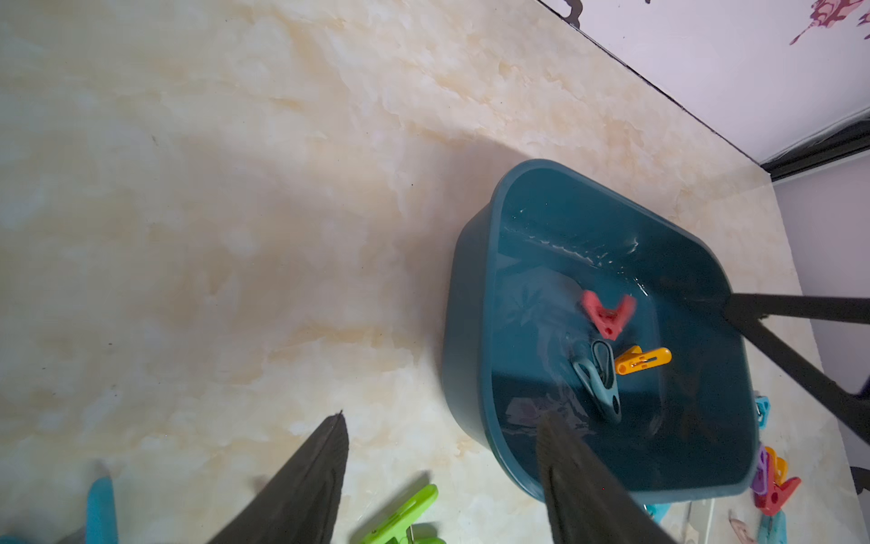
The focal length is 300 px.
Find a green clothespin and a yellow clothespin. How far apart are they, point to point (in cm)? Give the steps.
Green clothespin: at (412, 508), depth: about 15.5 cm
Yellow clothespin: at (632, 361), depth: about 24.6 cm
Difference across the image: about 17.6 cm
Depth difference = 24.6 - 15.5 = 9.1 cm
Straight-line distance = sqrt(difference across the image^2 + depth difference^2) = sqrt(17.6^2 + 9.1^2) = 19.8 cm
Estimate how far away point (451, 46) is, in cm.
25.6
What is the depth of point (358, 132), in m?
0.198
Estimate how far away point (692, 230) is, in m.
0.382
